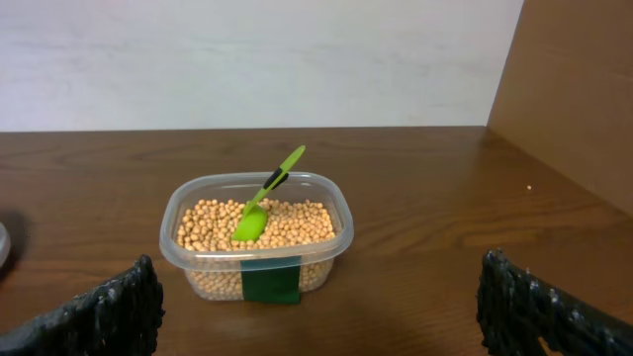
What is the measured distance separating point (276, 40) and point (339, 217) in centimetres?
37.0

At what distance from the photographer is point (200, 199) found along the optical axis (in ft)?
1.017

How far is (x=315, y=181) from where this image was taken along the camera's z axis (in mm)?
332

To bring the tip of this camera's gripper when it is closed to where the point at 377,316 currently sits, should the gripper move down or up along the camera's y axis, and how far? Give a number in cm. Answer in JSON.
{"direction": "down", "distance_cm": 8.7}

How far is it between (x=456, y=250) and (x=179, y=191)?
0.292 metres

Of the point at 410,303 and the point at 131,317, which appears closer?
the point at 131,317

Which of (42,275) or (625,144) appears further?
(625,144)

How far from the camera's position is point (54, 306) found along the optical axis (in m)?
0.273

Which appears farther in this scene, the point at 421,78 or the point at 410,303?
the point at 421,78

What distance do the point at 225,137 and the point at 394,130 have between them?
1.068ft

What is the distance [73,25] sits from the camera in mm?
477

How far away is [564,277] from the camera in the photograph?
321 mm

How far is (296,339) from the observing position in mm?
256

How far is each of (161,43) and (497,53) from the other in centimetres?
61.3

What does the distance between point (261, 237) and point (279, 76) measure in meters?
0.362

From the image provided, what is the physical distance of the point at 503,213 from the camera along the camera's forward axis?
412 mm

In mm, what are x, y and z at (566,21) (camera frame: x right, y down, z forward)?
(396, -243, 498)

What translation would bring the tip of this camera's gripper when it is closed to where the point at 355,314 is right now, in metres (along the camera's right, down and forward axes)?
(0.037, 0.085, 0.182)

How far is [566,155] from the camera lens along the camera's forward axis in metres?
0.506

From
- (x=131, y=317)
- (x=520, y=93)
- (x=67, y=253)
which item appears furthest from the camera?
(x=520, y=93)

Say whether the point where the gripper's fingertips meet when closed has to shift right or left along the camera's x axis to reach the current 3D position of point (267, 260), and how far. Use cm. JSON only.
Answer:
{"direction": "left", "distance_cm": 3.4}

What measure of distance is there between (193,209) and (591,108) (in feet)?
1.842

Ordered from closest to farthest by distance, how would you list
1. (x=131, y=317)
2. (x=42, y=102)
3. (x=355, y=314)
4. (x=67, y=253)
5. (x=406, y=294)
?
1. (x=131, y=317)
2. (x=355, y=314)
3. (x=406, y=294)
4. (x=67, y=253)
5. (x=42, y=102)

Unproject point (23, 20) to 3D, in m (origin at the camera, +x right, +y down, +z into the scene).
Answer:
(-0.422, -0.227, 0.464)

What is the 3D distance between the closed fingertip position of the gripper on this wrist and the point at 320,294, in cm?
21.3

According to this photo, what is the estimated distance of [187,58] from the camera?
52.9 centimetres

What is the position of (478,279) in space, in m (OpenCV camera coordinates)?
(0.163, 0.102, 0.316)
